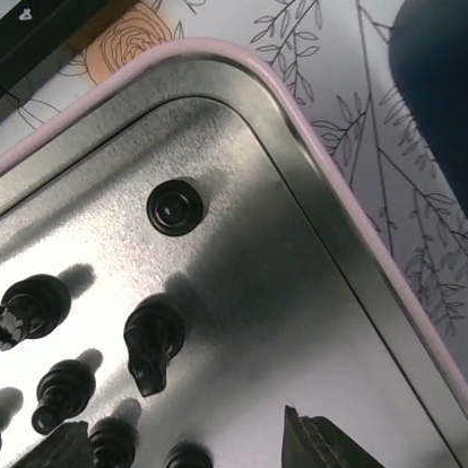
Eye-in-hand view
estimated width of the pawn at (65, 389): 1.5 centimeters.
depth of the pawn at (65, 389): 14.0 centimeters.
